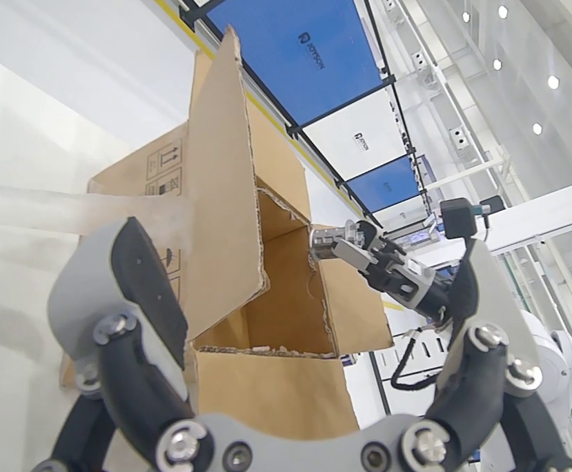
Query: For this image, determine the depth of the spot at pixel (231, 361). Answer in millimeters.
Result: The spot at pixel (231, 361) sits about 288 millimeters away.
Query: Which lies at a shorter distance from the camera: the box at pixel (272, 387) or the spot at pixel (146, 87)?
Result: The nearer one is the box at pixel (272, 387).
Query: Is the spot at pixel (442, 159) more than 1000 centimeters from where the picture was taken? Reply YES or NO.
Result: NO
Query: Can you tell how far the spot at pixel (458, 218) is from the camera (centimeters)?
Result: About 32.5 centimeters from the camera.
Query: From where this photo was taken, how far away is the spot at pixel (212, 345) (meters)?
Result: It's 0.493 meters away.
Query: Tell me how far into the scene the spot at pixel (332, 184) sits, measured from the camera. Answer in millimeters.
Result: Maybe 4218 millimeters.
